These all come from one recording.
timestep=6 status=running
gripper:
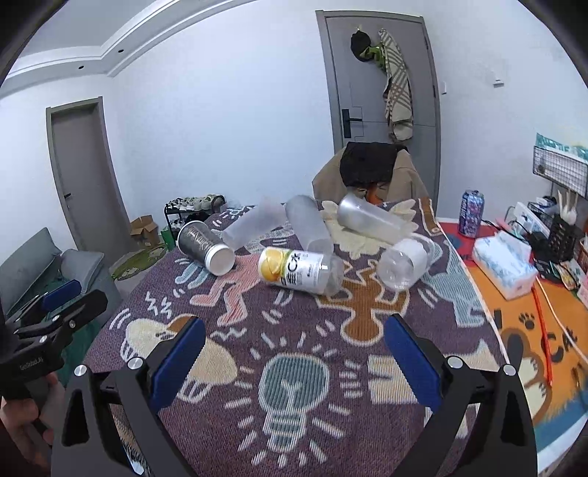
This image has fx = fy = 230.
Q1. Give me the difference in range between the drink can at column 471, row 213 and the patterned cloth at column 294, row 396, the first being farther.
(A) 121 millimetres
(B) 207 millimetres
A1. (B) 207 millimetres

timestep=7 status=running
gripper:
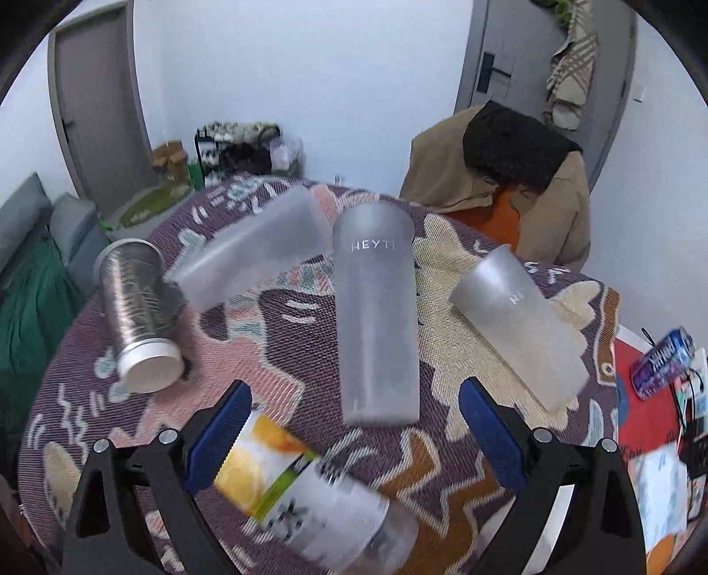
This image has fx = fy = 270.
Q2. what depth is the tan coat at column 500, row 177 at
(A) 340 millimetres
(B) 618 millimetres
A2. (B) 618 millimetres

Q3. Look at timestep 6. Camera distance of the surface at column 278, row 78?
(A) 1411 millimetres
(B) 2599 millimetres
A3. (A) 1411 millimetres

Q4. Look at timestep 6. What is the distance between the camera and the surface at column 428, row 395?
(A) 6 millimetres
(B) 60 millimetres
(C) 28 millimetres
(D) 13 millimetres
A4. (B) 60 millimetres

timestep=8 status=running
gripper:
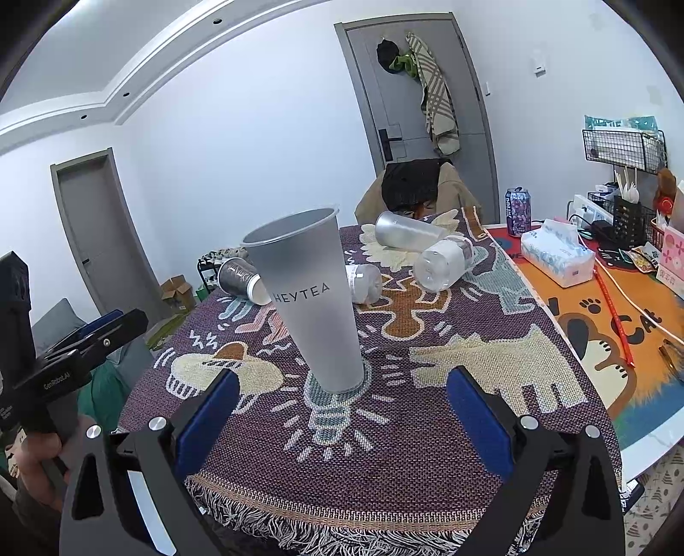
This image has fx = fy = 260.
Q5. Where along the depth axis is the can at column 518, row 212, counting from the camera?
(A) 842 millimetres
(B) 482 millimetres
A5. (B) 482 millimetres

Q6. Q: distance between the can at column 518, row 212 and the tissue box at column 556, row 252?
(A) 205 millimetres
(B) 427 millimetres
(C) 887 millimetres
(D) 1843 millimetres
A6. (A) 205 millimetres

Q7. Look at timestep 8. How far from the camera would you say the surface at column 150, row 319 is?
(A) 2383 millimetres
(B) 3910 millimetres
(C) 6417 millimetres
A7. (A) 2383 millimetres

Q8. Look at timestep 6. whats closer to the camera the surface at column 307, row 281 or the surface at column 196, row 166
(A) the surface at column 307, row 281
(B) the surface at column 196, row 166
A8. (A) the surface at column 307, row 281

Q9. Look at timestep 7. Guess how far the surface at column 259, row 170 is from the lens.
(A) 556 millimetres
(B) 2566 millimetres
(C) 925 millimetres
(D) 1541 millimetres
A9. (D) 1541 millimetres

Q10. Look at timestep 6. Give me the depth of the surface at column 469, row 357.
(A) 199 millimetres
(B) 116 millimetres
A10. (A) 199 millimetres

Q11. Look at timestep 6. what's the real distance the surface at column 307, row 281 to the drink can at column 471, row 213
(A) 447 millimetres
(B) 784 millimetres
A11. (A) 447 millimetres

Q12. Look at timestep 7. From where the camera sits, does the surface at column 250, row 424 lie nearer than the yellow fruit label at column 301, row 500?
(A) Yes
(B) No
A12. (B) No

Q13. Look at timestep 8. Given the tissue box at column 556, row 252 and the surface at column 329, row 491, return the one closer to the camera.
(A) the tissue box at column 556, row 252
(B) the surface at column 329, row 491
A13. (B) the surface at column 329, row 491

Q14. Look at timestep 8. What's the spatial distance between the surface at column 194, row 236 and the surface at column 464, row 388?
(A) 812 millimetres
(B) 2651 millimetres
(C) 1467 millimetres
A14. (B) 2651 millimetres

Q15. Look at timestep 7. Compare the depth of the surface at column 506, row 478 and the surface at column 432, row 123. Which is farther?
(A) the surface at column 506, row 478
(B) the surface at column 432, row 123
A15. (B) the surface at column 432, row 123

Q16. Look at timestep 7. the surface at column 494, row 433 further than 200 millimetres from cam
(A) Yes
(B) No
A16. (B) No

